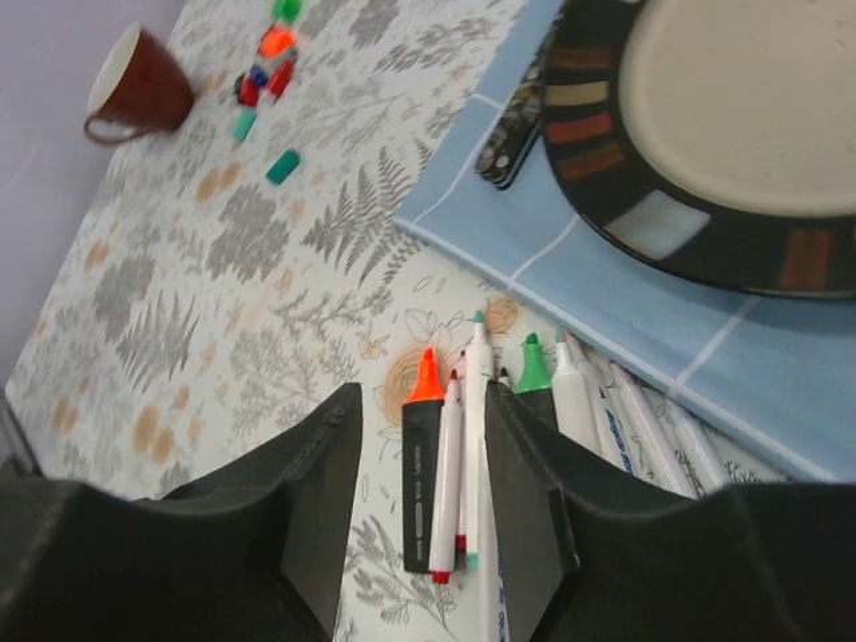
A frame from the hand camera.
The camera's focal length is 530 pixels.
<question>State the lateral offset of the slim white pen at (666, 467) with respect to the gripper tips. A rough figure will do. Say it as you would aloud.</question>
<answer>Eight centimetres to the right</answer>
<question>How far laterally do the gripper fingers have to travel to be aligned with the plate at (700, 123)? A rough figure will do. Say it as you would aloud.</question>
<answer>Eleven centimetres to the right</answer>
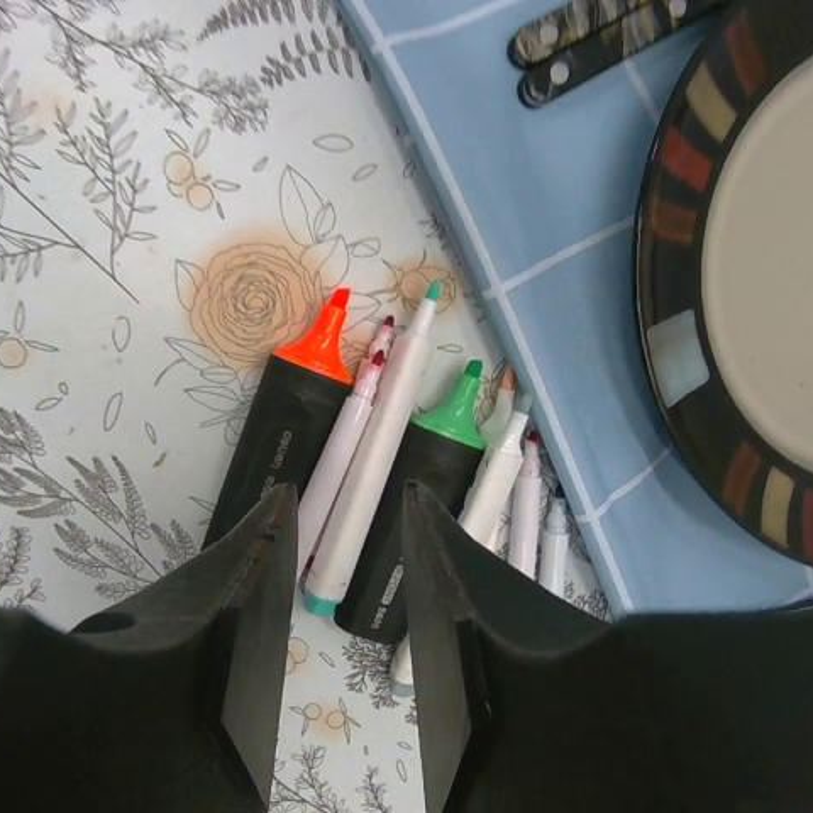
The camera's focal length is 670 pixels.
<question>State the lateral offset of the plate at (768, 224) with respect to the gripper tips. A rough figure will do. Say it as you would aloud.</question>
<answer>Fourteen centimetres to the right</answer>
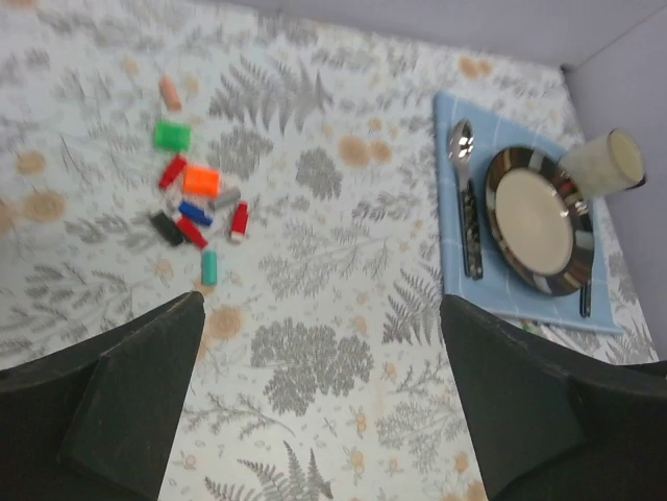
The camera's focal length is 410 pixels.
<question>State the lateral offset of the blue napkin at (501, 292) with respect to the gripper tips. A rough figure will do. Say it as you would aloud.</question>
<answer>Twenty-three centimetres to the right</answer>
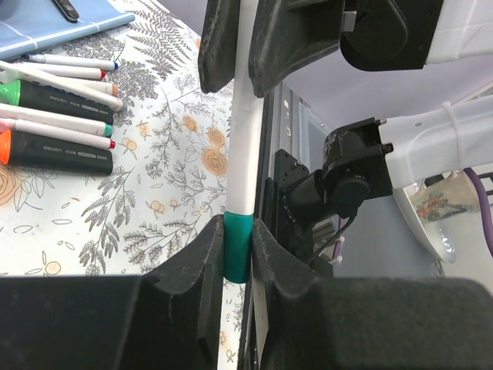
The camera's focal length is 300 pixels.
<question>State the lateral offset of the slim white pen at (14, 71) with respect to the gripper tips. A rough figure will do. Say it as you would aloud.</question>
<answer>Seventeen centimetres to the left</answer>
